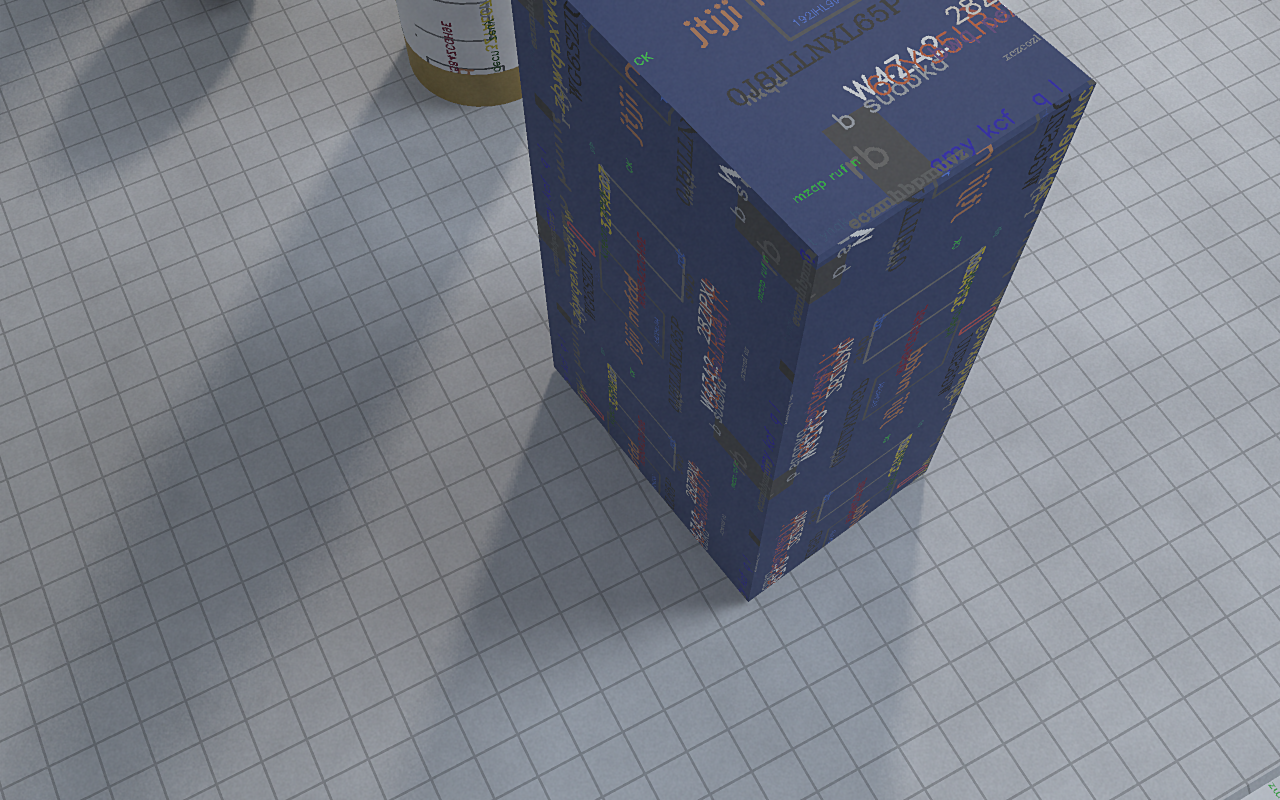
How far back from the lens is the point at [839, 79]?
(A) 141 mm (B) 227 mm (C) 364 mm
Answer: (B) 227 mm
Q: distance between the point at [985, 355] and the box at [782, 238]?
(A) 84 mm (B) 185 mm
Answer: (B) 185 mm
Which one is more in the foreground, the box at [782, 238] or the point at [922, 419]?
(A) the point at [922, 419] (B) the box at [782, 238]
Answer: (B) the box at [782, 238]
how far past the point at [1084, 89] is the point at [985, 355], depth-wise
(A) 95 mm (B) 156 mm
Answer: (B) 156 mm
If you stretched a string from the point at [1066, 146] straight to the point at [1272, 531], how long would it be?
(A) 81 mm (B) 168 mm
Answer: (B) 168 mm
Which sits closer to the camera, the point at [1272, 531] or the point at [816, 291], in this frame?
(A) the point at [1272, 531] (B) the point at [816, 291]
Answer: (B) the point at [816, 291]
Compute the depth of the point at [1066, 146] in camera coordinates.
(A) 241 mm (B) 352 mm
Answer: (A) 241 mm
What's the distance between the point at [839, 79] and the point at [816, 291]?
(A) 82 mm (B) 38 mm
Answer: (B) 38 mm
